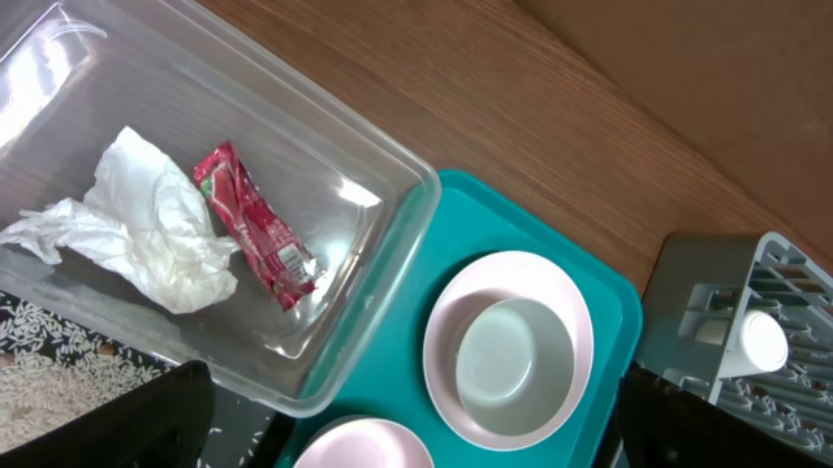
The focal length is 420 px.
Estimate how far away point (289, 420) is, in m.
0.347
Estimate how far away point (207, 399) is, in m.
0.093
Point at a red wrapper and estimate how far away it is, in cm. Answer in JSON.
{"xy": [281, 261], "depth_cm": 32.1}
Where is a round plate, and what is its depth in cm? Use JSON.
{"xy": [510, 274], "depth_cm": 41.6}
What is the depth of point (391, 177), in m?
0.377
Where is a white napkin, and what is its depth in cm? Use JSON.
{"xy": [137, 228], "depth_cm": 28.5}
